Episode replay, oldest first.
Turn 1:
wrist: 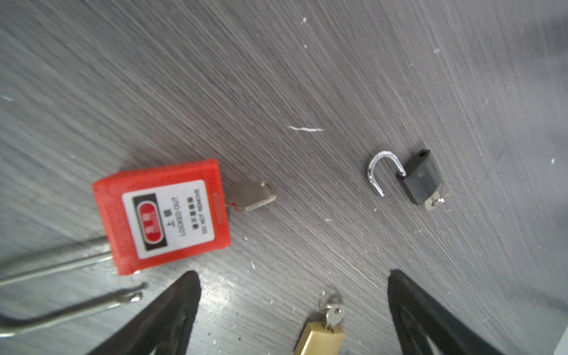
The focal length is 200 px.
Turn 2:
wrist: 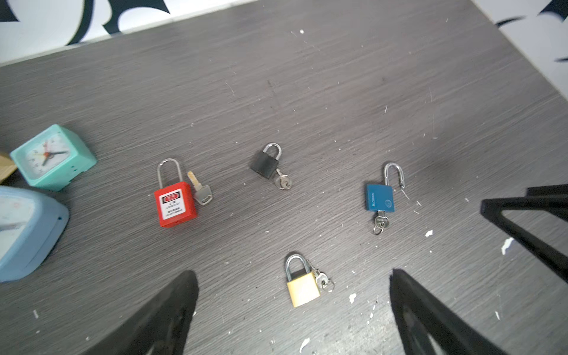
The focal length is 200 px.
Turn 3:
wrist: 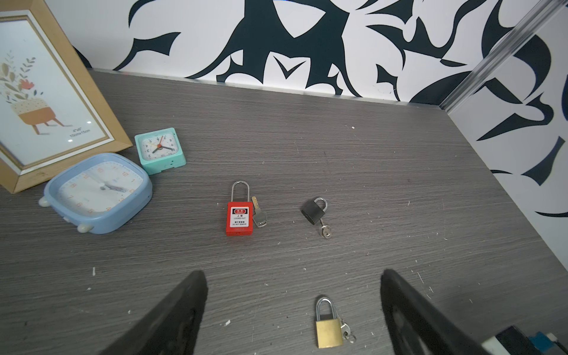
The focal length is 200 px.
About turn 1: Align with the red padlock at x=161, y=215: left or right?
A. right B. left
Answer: B.
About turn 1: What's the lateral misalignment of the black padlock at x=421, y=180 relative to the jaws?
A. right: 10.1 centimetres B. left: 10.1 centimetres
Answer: A.
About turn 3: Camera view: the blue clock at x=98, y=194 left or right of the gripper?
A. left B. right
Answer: A.
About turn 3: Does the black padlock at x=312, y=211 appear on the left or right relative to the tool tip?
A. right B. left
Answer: A.
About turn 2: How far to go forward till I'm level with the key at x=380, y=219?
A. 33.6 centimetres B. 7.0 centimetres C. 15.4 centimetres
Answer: C.
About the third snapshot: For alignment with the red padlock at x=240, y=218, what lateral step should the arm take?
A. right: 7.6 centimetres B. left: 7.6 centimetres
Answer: B.
